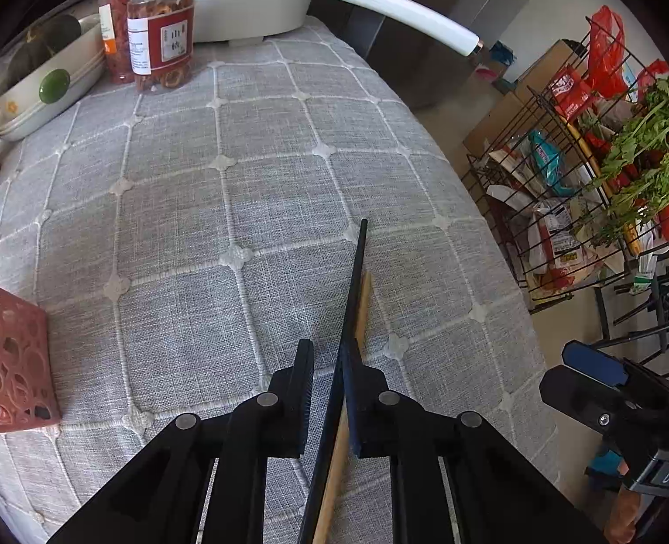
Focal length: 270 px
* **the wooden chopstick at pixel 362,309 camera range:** 5.7 in
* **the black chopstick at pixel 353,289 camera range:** 5.8 in
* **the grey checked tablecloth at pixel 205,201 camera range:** 5.7 in
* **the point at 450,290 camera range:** 6.7 in
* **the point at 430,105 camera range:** 34.6 in
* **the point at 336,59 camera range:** 9.6 in
